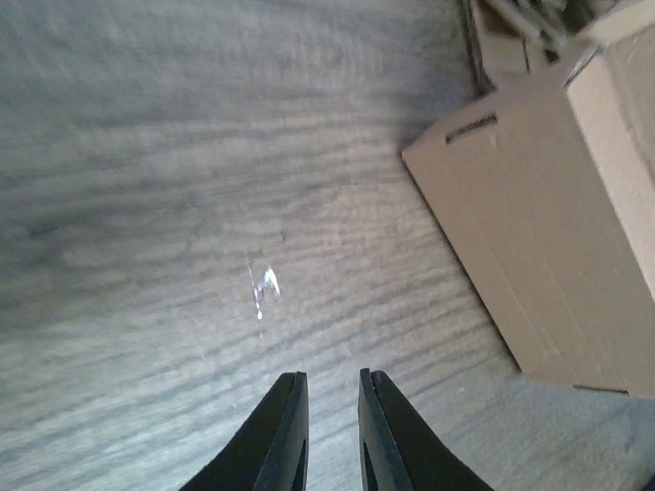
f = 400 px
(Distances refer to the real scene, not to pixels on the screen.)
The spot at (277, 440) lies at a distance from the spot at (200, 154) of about 14.6 cm.
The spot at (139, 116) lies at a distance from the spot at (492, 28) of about 24.3 cm.
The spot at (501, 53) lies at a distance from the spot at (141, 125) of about 24.8 cm.
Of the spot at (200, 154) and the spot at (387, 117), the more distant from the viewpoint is the spot at (387, 117).
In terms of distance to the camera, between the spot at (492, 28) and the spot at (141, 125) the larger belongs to the spot at (492, 28).
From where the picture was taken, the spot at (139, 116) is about 16.7 cm away.
